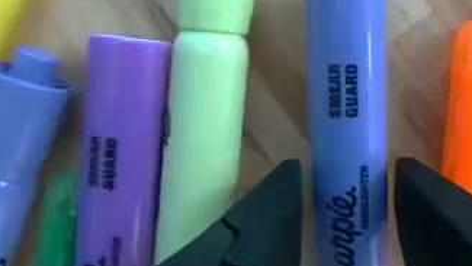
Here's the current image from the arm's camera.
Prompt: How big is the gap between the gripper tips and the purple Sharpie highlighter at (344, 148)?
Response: around 0.015m

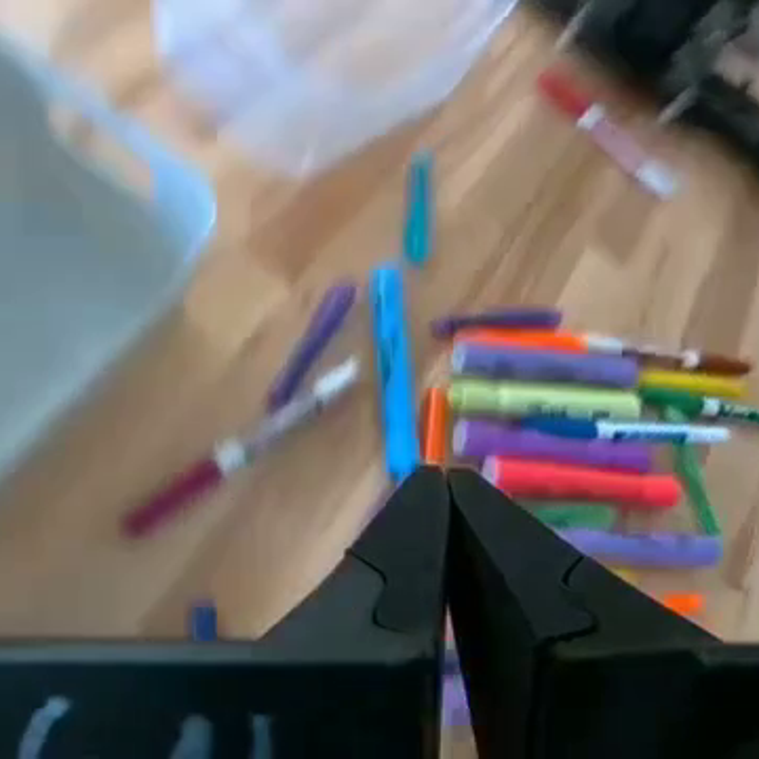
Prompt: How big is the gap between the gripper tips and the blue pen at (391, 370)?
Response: around 0.246m

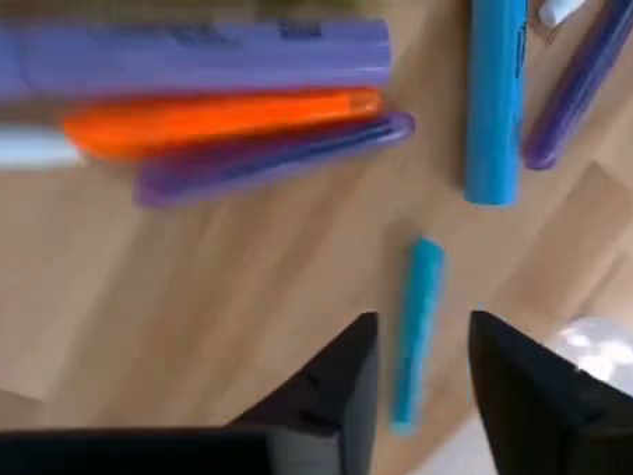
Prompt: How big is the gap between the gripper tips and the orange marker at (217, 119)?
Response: around 0.080m

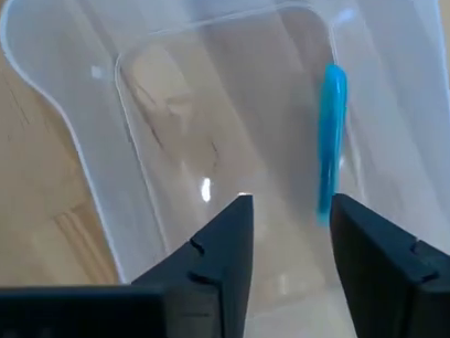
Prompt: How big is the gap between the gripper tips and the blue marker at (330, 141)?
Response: around 0.091m

